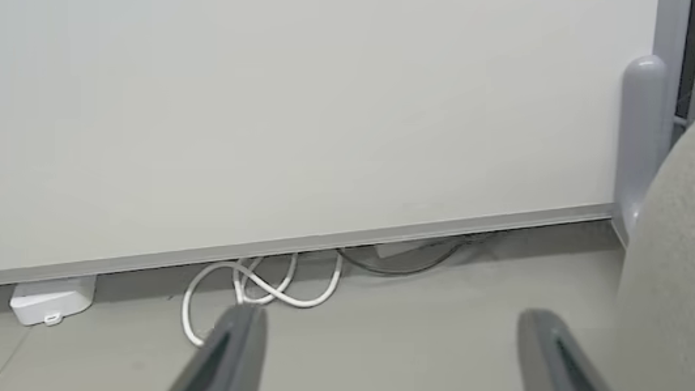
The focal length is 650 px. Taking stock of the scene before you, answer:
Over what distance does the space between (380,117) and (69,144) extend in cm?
32.5

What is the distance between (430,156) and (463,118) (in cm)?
5.3

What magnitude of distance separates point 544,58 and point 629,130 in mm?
120

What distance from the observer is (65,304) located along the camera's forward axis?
826 millimetres

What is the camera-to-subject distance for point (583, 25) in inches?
23.32

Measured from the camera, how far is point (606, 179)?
676mm

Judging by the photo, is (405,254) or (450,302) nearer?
(450,302)

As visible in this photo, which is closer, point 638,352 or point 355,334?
point 638,352

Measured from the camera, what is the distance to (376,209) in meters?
0.717

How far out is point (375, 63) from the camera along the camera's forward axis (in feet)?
2.058

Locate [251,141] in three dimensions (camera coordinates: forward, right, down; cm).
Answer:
(68.2, -9.9, -5.3)

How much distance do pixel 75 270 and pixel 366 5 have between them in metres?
0.474

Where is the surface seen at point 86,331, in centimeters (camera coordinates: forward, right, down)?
(79.8, -32.4, 16.9)

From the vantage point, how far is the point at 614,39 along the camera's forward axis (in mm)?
597

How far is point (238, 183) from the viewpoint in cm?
71.0

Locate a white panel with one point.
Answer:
[218, 22]

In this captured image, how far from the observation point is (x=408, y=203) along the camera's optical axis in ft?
2.323

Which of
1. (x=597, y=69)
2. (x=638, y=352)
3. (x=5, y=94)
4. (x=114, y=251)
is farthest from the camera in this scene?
(x=114, y=251)
